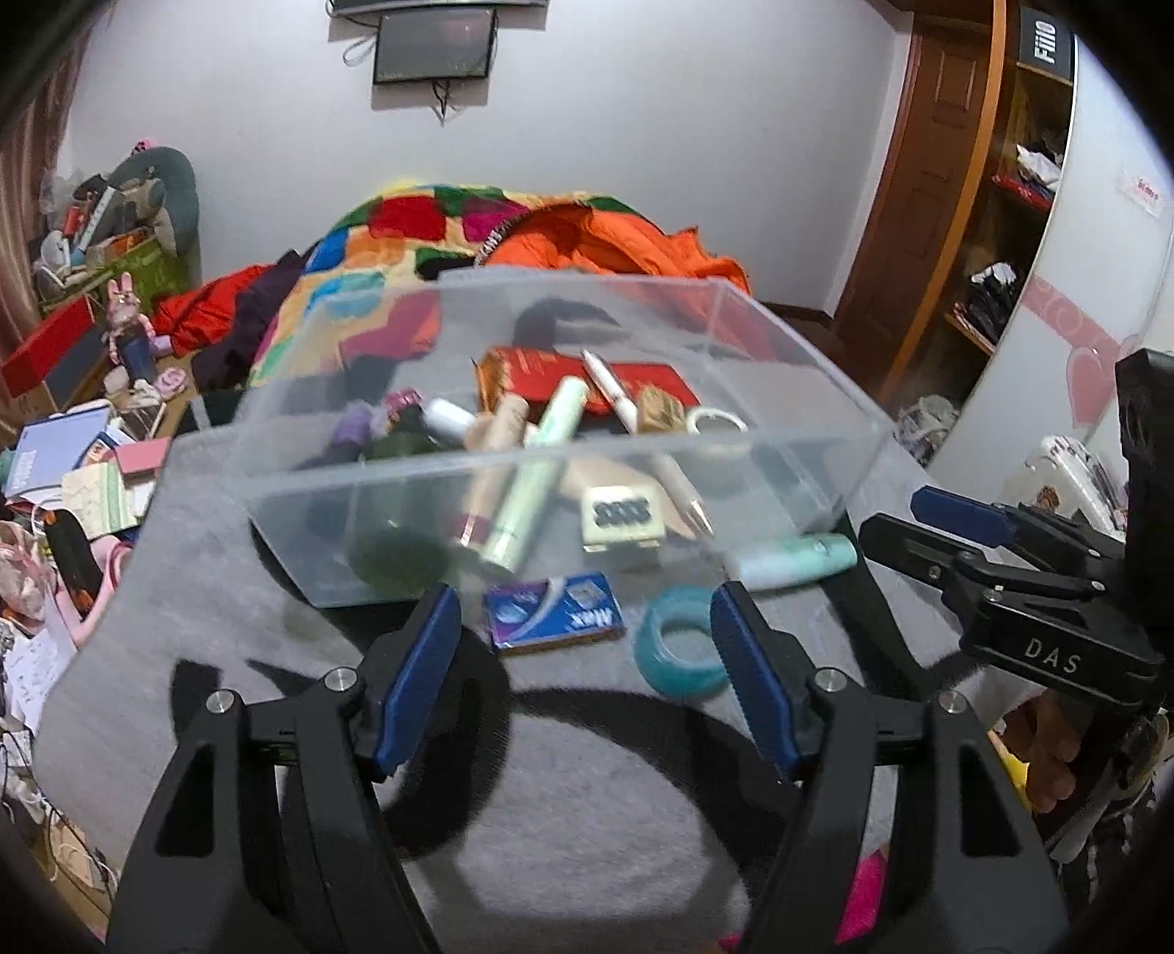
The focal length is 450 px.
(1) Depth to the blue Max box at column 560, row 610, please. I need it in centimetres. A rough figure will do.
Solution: Approximately 16 cm.
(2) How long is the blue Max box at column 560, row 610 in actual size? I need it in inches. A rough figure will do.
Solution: It's about 2 in long.
